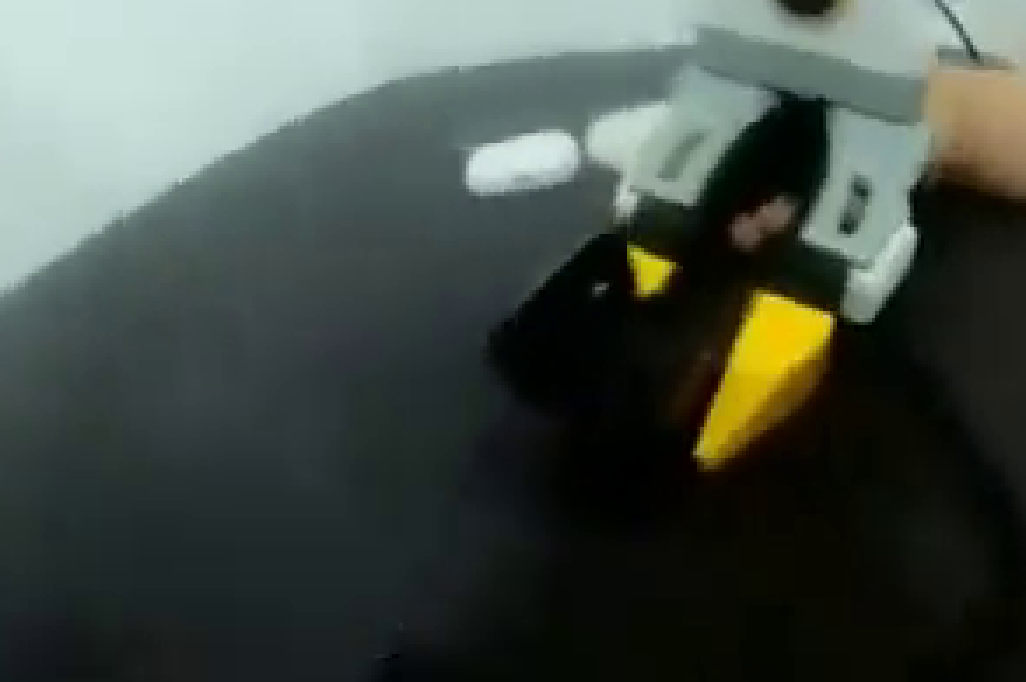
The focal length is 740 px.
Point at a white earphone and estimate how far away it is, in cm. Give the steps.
Position in the image: (520, 169)
Opposite edges: (462, 175), (579, 152)
Size in the image = sqrt((579 - 462)^2 + (175 - 152)^2) = 119 px
Real size ≈ 6.2 cm
Depth = focal length * real size / size in the image = 740 * 6.2 / 119 = 38.6 cm
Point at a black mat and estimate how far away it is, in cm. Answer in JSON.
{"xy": [89, 550], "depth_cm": 21.5}
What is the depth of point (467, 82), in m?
0.689
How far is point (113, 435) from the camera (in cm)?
27.5
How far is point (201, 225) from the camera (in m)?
0.506
